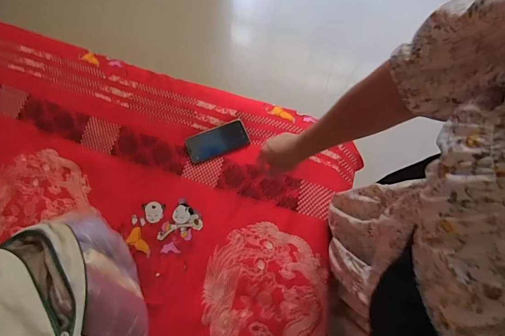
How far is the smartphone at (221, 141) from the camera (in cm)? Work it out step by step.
Opposite edges: (187, 153), (246, 132)
Actual size across the view ≈ 16.5 cm
Size in pixels = √((246 - 187)² + (153 - 132)²) = 63 px
Focal length ≈ 320 px
Distance = focal length × actual size / size in pixels = 320 × 16.5 / 63 = 83.8 cm
